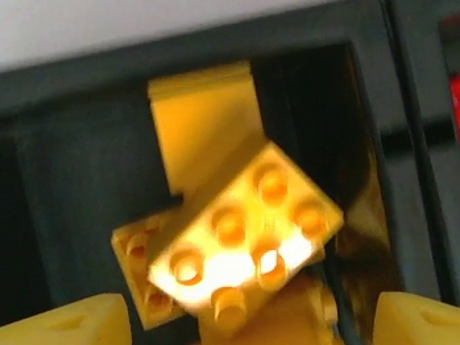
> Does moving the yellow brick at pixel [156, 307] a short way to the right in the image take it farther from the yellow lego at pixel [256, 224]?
no
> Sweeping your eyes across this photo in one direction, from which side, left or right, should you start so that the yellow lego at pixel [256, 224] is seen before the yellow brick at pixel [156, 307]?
right
